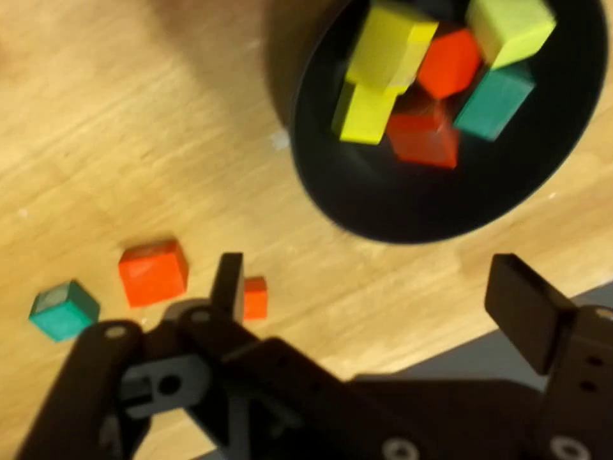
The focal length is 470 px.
Question: Is it the case that the green block near (495, 103) is closer to the camera than the pale yellow block near (507, 31)? True or false?
Answer: False

Question: For this image, determine the depth of the surface at (355, 204). I need it in cm.
Answer: Roughly 29.8 cm

Question: I want to know how far the surface at (89, 206) is from the green block near (495, 103). I need it in cm.
Answer: Roughly 26.1 cm

Question: how far away is the surface at (22, 167) from the camera in this shot
I need it in cm.
Answer: Roughly 28.1 cm

